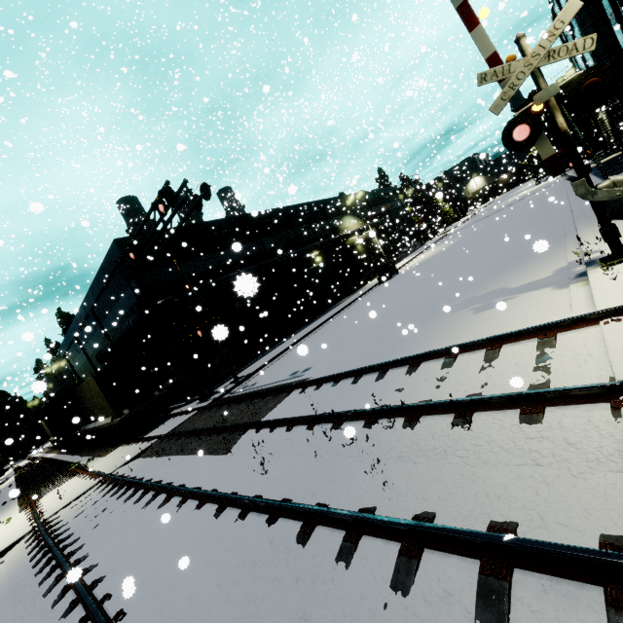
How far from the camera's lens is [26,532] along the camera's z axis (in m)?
10.4

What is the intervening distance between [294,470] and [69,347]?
40.9 m

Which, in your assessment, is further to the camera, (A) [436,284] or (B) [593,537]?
(A) [436,284]

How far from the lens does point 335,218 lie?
121ft

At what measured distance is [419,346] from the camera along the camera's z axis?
887cm

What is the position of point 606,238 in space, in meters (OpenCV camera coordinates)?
(6.28, -1.54, 6.62)

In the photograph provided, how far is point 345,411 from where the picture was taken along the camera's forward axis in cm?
634

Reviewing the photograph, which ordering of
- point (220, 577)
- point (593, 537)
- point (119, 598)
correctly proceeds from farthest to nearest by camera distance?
point (119, 598) → point (220, 577) → point (593, 537)

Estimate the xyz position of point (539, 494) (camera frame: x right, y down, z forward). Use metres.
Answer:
(2.12, 1.70, 2.89)

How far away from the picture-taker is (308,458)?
600 centimetres

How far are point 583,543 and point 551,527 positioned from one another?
0.22m

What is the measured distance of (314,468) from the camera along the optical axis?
536 cm

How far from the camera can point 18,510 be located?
49.5 ft

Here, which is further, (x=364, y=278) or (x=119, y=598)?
(x=364, y=278)

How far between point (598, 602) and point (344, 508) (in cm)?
253

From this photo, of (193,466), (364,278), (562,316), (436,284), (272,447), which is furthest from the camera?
(364,278)

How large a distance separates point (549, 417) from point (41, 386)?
545cm

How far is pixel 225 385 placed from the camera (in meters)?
18.3

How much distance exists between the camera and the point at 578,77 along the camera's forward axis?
19.7 feet

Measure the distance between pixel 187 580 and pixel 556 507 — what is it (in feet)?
15.2

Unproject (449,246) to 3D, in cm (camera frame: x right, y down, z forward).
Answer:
(1369, -643, 3095)

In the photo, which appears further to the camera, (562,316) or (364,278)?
(364,278)

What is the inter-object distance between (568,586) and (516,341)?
4286 millimetres
